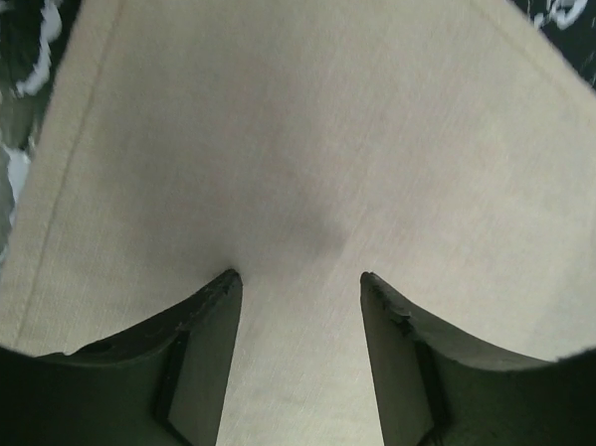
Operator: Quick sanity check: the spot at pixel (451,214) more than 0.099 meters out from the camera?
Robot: Yes.
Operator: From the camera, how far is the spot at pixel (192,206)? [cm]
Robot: Around 13.6 centimeters.
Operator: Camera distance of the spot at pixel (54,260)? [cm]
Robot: 12.5 centimeters, roughly.
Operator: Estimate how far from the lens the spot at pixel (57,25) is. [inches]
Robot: 4.1 inches.
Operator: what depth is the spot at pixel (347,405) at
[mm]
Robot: It's about 206 millimeters away.
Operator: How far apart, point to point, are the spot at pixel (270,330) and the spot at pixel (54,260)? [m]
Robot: The distance is about 0.086 meters.
